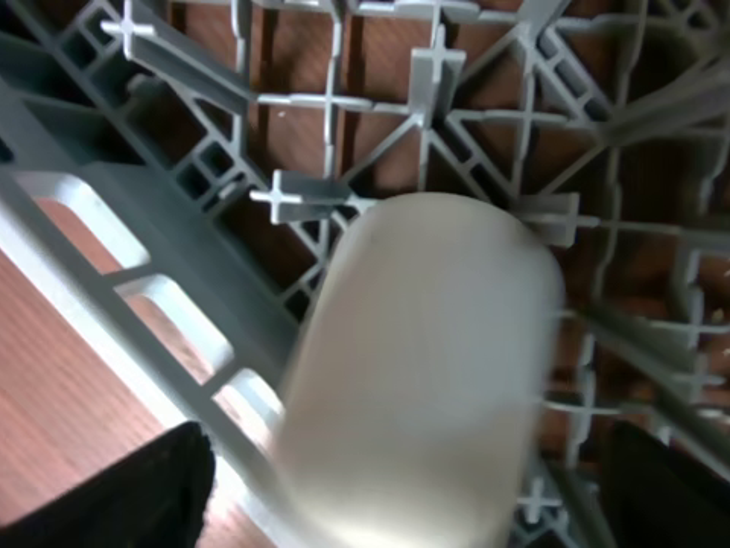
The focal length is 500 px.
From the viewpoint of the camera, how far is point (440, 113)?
17.8 centimetres

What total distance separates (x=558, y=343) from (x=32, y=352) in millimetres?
241

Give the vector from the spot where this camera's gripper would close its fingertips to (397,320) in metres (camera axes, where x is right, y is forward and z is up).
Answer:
(0.002, 0.024, 0.023)

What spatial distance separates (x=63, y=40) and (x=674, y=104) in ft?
0.707

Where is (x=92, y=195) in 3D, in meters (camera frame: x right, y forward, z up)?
(-0.083, 0.155, 0.024)

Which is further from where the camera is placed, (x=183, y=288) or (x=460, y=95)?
(x=460, y=95)

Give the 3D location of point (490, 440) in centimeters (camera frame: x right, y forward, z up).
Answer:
(2.9, 11.3, -3.9)

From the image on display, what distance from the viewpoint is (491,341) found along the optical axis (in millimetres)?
117

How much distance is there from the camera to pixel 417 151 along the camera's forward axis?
0.644ft

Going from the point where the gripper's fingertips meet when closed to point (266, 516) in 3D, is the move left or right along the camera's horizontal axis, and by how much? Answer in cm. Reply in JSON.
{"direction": "left", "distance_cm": 3.0}

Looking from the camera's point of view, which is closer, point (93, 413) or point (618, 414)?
point (618, 414)

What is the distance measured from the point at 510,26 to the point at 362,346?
0.147 m

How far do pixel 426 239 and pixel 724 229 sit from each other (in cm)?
12.1

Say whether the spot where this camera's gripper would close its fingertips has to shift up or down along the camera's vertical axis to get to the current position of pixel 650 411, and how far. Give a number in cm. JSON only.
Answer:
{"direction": "down", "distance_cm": 2.5}

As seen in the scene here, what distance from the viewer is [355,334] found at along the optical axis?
0.121 m

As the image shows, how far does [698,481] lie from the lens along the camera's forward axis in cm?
6.5

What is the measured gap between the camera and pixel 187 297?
15.9cm

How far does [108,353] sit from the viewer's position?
128 mm

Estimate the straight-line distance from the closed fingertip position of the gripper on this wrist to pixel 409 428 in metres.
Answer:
0.017

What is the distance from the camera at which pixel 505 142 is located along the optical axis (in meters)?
0.197

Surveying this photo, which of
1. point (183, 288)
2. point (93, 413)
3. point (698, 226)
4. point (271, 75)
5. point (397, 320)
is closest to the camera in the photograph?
point (397, 320)

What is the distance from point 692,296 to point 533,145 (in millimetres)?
89

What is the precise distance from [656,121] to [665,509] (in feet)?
0.428

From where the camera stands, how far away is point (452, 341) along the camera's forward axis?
0.382 feet

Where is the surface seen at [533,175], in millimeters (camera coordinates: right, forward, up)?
(69, 198, 40)

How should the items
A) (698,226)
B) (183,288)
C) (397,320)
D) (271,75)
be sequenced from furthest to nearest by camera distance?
(271,75) → (698,226) → (183,288) → (397,320)

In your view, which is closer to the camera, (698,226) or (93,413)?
(698,226)
